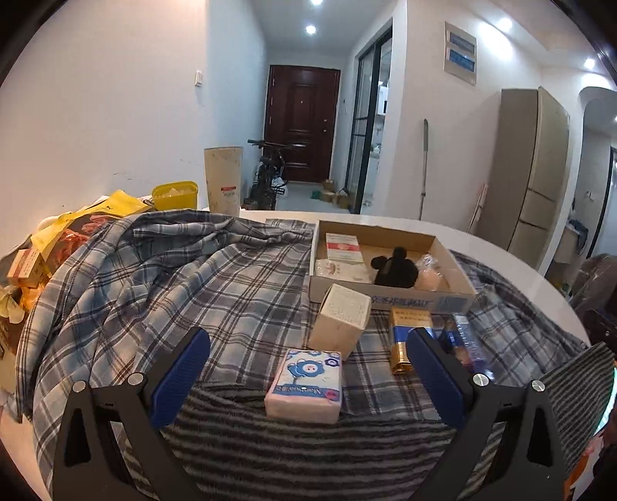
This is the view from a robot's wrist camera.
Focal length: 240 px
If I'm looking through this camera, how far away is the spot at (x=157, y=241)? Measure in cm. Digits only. 29.0
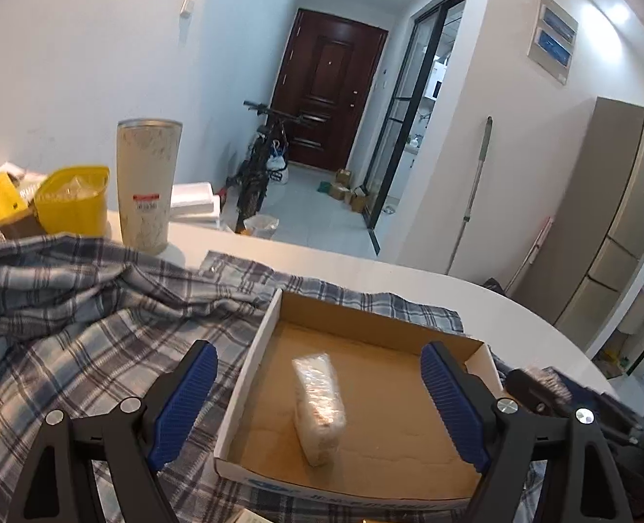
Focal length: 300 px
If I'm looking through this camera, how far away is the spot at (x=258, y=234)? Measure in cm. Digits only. 154.9
